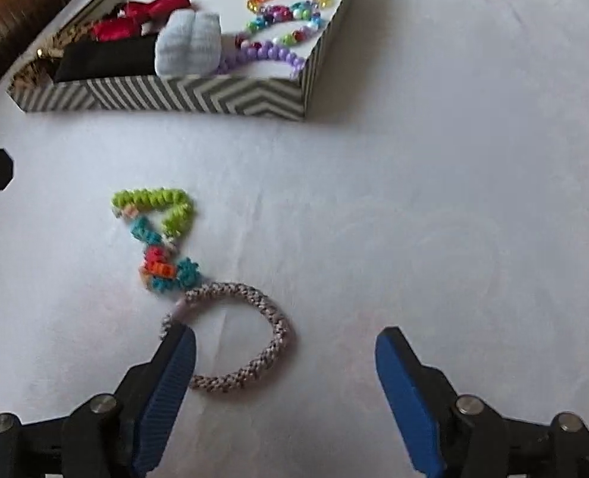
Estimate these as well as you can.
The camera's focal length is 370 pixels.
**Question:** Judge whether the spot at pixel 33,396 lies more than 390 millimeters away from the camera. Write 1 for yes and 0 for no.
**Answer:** 0

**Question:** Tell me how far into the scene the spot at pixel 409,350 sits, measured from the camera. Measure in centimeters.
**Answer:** Maybe 10.1 centimeters.

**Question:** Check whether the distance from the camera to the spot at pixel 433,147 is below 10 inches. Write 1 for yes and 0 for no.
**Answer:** 1

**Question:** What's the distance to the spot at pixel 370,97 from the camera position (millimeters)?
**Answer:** Looks like 233 millimeters.

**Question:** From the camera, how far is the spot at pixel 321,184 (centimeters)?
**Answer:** About 20.4 centimeters.

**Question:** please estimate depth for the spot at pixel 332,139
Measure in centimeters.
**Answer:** Estimated at 21.9 centimeters.

